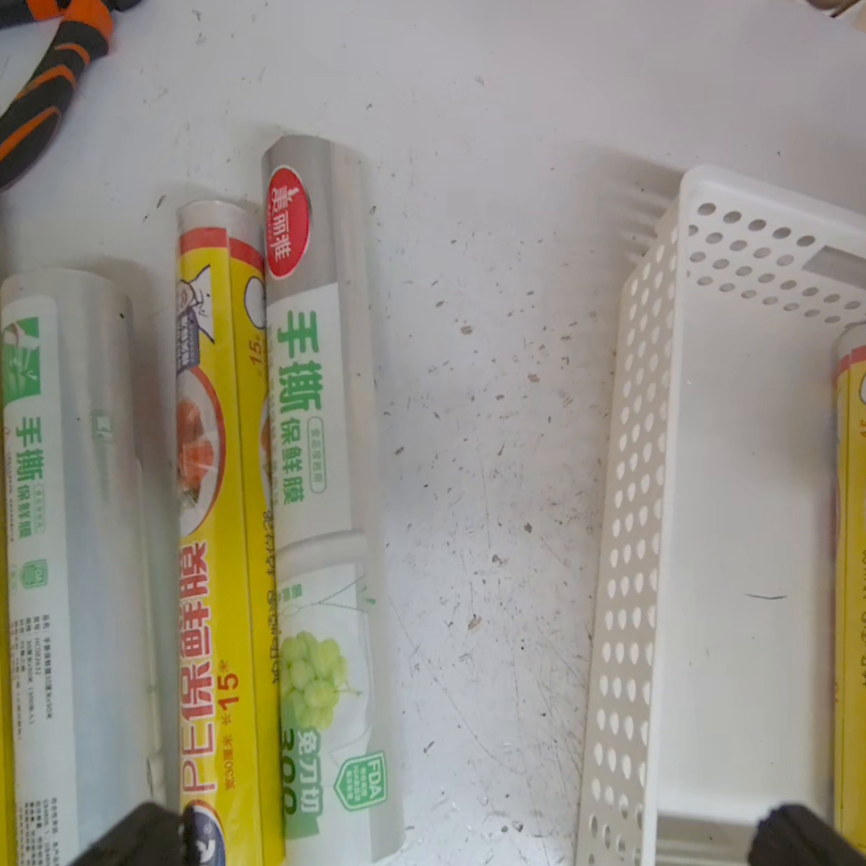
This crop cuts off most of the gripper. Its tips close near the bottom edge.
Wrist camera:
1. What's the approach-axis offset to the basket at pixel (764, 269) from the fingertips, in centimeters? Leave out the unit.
29.0
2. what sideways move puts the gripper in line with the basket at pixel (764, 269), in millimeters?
right: 163
